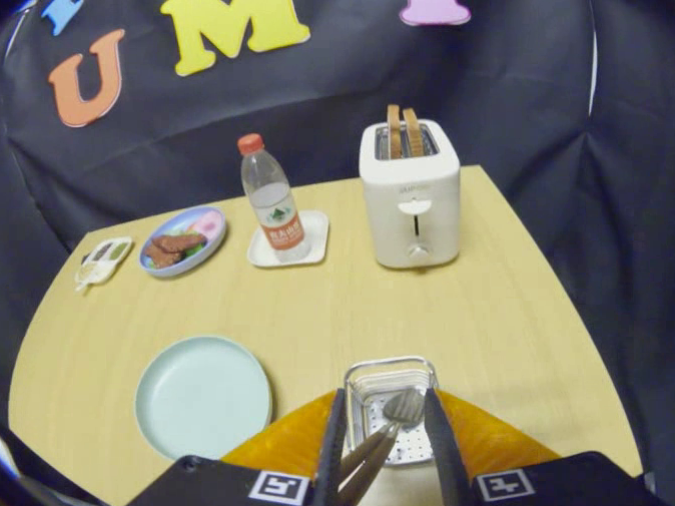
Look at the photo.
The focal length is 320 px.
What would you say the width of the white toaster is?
about 4.3 in
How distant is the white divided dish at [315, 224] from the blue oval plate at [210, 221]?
about 9.7 in
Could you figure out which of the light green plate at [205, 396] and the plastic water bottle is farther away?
the plastic water bottle
